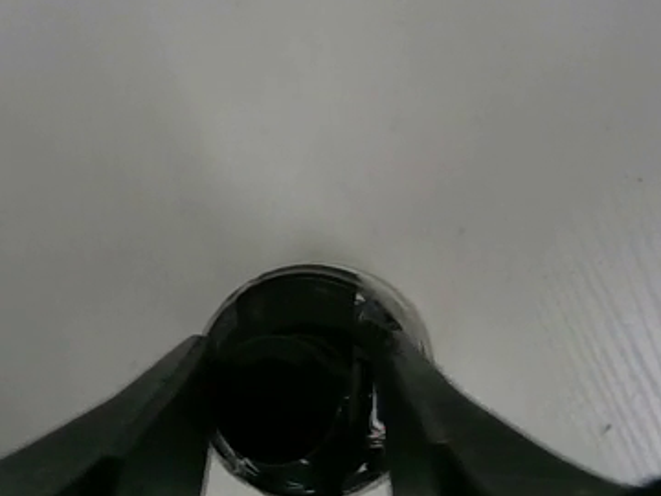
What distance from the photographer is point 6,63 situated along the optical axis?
1.012 feet

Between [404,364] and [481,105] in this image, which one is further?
[481,105]

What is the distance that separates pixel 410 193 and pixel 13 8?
7.43 inches

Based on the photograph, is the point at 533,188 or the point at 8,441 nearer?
the point at 533,188

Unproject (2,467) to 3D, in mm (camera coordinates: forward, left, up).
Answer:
(82, 38, -25)

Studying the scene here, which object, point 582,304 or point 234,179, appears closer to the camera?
point 582,304

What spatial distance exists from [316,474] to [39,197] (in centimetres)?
19.2

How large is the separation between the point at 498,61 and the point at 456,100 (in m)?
0.022

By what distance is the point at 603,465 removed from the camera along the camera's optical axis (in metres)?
0.262

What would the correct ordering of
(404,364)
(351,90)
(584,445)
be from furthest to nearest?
(351,90) → (584,445) → (404,364)

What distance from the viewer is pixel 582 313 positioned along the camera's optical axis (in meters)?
0.267

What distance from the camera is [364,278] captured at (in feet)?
0.918

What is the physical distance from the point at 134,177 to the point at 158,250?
32mm

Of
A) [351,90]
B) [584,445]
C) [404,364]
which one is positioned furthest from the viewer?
[351,90]

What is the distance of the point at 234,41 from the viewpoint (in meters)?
0.295

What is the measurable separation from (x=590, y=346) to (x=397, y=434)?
0.175 metres

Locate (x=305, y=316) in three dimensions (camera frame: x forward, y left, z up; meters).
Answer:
(0.181, 0.006, -0.017)

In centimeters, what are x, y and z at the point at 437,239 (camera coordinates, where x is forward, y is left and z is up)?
(27.7, -4.1, 0.3)

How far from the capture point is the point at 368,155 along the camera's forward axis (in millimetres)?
283

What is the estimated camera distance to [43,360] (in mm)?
295

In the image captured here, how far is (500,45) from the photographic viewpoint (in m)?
0.280

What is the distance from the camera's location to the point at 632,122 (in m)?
0.271

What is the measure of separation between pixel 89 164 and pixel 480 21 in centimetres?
16.7
